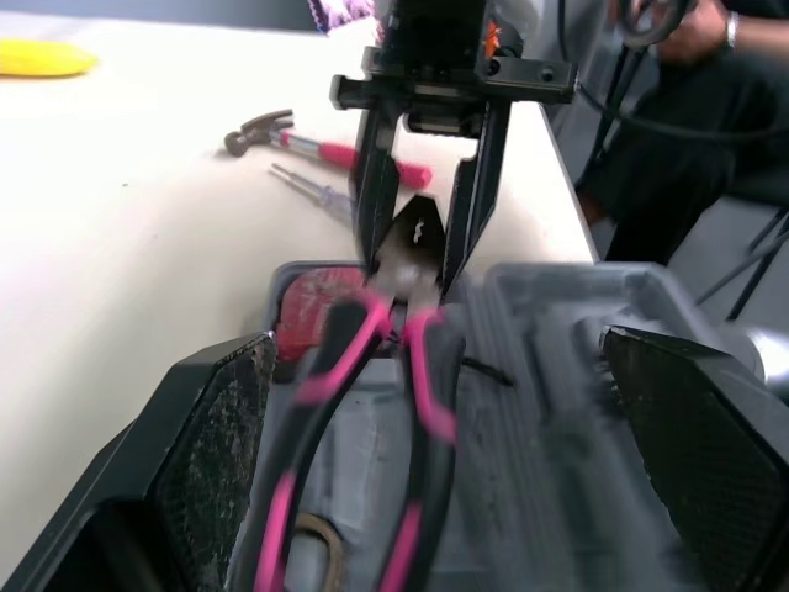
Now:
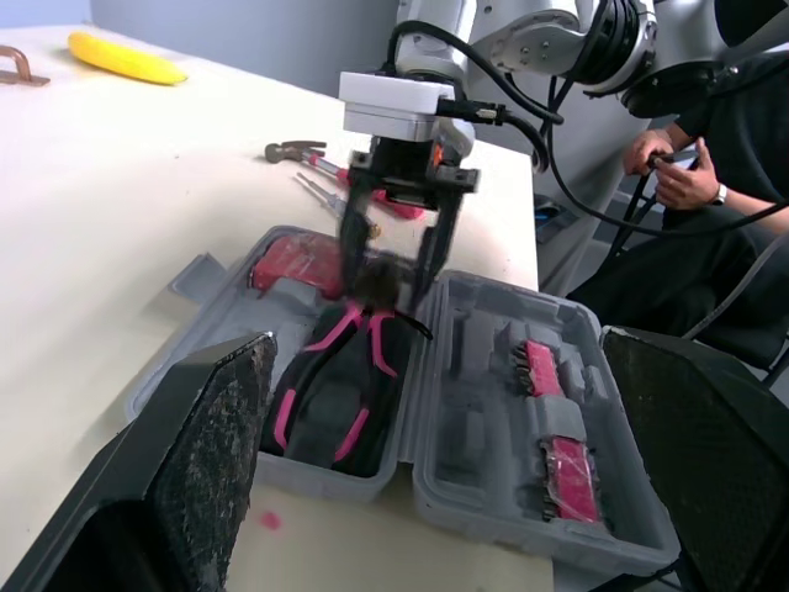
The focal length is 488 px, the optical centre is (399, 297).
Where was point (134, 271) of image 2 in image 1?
[133, 379]
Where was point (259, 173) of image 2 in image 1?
[228, 175]
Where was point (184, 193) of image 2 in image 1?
[152, 236]
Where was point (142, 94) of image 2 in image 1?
[56, 97]
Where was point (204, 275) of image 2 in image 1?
hidden
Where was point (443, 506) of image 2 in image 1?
out of view
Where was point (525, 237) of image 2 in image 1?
[552, 174]
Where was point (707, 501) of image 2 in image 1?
on the gripper
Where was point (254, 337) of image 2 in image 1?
on the gripper
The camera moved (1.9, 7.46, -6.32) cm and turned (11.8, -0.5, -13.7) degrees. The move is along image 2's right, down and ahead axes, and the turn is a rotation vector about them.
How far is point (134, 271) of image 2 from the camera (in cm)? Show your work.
Same point in image 1: (133, 379)
Lens distortion: small
Corrected for the turn = (133, 379) rotated by (-11.8, 0.5, 13.7) degrees = (103, 416)
Shift in y = 416 - 271 = 145 px
Pixels from centre = 416 - 297 = 119 px
Depth = (focal length × move down - pixels from centre × move ahead) / shift = (488 × 7.46 - 119 × (-6.32)) / 145 = (3640.48 - (-752.08)) / 145 = 4392.56 / 145 = 30.3 cm
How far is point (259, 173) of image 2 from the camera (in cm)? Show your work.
Same point in image 1: (228, 175)
Lens distortion: small
Corrected for the turn = (228, 175) rotated by (-11.8, 0.5, 13.7) degrees = (260, 243)
Shift in y = 243 - 173 = 70 px
Pixels from centre = 243 - 297 = -54 px
Depth = (focal length × move down - pixels from centre × move ahead) / shift = (488 × 7.46 - (-54) × (-6.32)) / 70 = (3640.48 - 341.28) / 70 = 3299.2 / 70 = 47.1 cm
